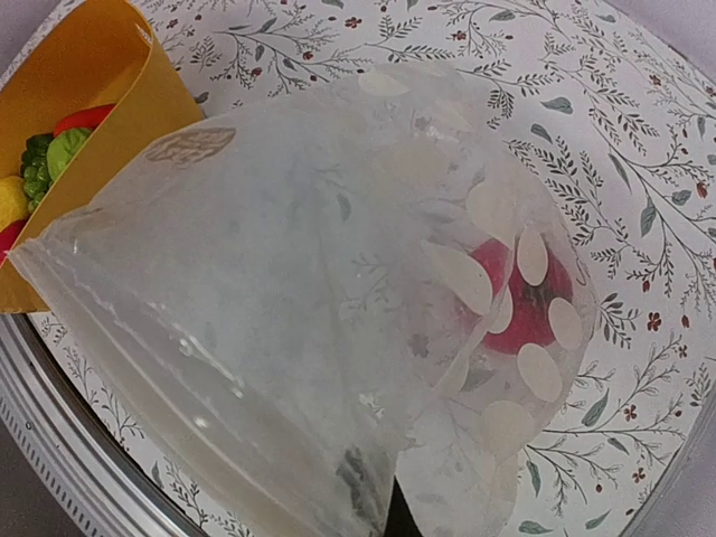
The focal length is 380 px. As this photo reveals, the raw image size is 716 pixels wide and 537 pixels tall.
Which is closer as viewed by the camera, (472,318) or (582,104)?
(472,318)

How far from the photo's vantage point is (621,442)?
24.1cm

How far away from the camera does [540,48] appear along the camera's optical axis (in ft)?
1.003

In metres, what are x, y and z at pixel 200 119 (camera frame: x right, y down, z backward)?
(-0.147, -0.136, -0.314)

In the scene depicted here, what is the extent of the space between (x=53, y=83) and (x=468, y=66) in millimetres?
440

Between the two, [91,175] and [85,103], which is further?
[85,103]

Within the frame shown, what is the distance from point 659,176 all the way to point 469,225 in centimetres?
21.3

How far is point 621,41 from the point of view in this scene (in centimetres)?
29.8

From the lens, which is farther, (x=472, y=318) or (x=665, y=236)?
(x=665, y=236)

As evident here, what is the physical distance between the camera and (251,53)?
34.1cm

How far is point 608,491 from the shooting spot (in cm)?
23.5

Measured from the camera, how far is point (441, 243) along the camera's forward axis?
0.251 meters

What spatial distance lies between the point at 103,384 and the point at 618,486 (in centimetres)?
47.8

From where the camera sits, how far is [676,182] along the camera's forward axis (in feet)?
0.881

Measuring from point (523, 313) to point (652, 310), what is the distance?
0.455 ft

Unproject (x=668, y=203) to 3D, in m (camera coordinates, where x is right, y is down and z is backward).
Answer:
(0.283, -0.058, -0.267)

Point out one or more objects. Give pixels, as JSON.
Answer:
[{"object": "zipper", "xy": [169, 357]}]

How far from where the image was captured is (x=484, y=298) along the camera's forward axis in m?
0.243
